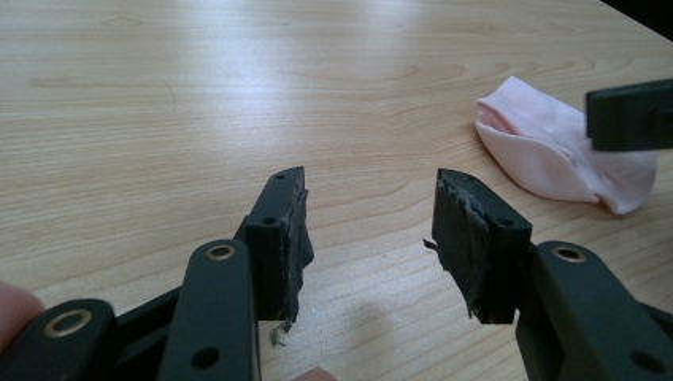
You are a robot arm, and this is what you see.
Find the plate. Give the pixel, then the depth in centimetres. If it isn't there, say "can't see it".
can't see it
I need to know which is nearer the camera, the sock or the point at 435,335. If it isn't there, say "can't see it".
The point at 435,335
